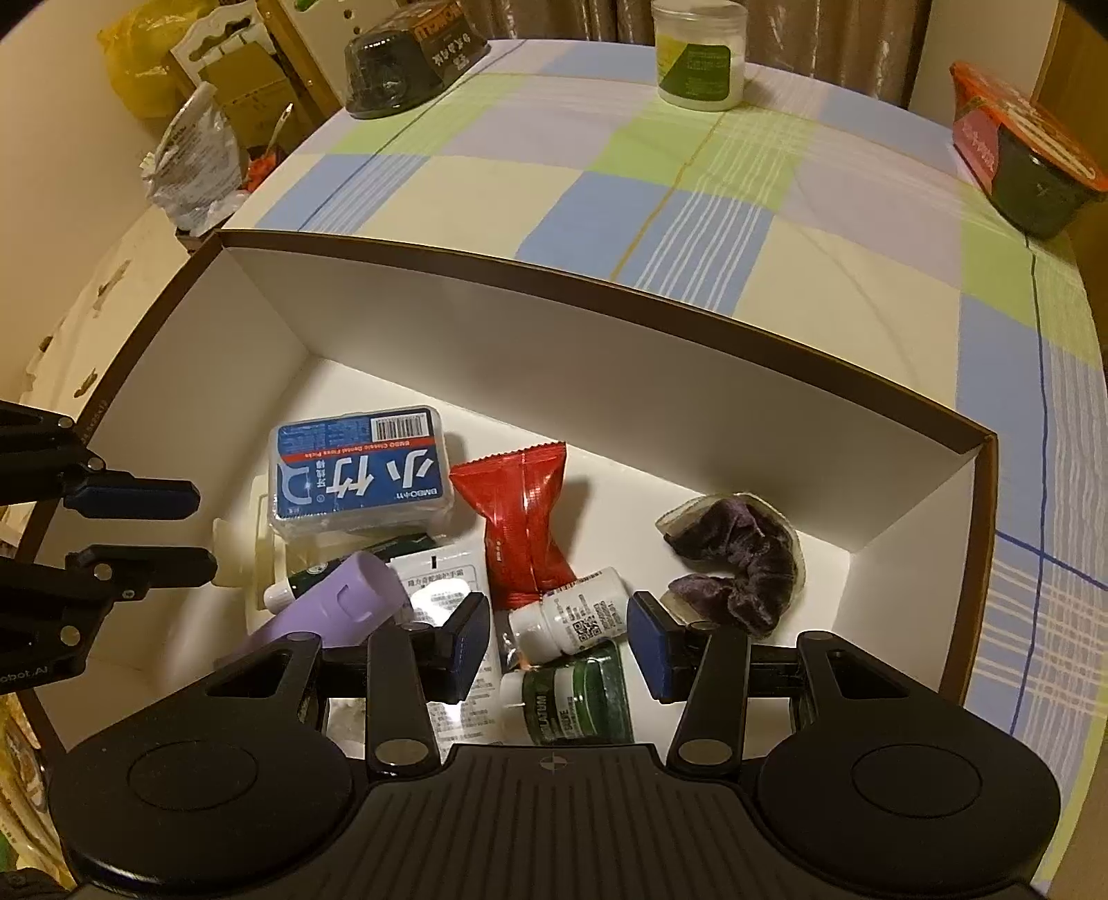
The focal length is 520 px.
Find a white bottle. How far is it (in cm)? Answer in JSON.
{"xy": [575, 617], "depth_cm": 18.7}
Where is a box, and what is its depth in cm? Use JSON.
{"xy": [671, 401], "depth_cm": 17.5}
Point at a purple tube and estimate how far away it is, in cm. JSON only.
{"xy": [363, 592], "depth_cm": 17.7}
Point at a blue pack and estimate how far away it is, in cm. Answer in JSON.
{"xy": [359, 470], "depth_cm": 20.9}
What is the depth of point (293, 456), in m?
0.206
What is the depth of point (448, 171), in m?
0.356
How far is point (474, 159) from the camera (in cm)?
35.7
